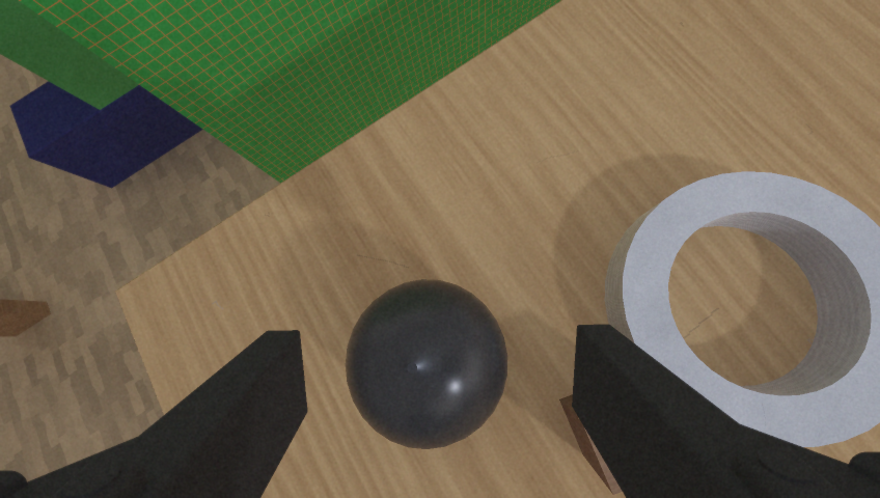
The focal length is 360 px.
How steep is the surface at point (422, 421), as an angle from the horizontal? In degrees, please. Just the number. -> 35
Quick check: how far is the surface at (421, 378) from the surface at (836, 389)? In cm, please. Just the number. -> 16
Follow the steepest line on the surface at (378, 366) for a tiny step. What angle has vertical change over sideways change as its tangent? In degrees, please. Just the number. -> 23
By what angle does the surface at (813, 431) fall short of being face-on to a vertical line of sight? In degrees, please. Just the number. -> 0
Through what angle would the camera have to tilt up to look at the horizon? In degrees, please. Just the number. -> 77
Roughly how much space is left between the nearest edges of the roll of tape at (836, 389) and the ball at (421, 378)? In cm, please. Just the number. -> 5
